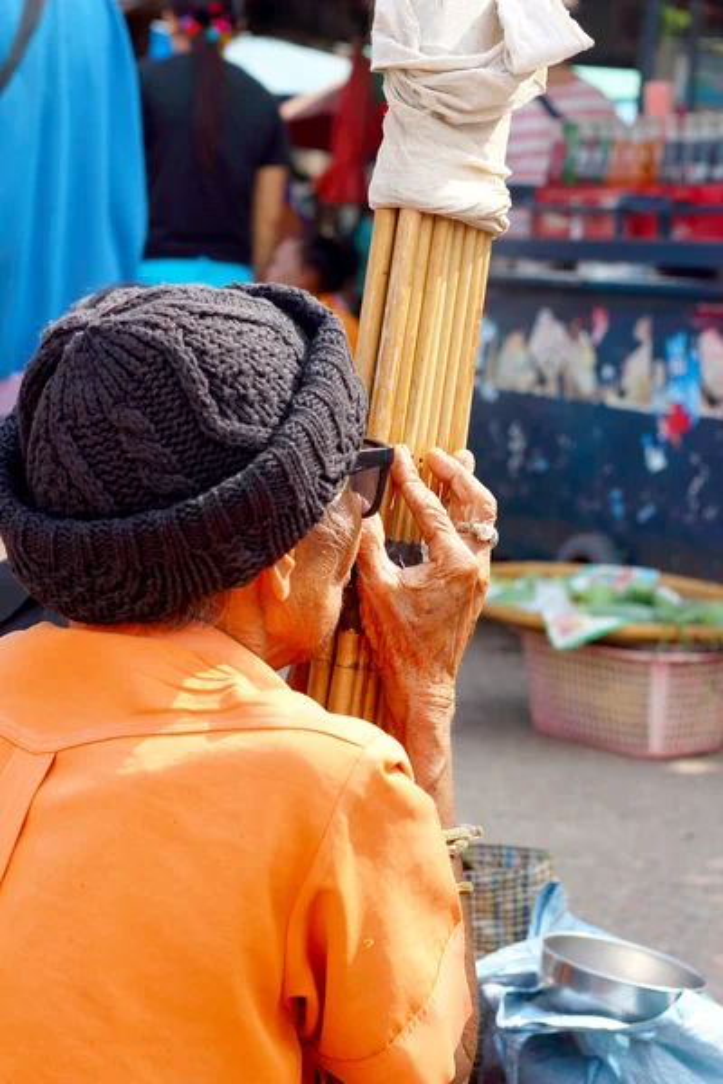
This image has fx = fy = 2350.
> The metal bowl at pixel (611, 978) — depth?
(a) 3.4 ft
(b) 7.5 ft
(b)
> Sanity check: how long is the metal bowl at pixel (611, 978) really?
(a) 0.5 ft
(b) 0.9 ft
(a)
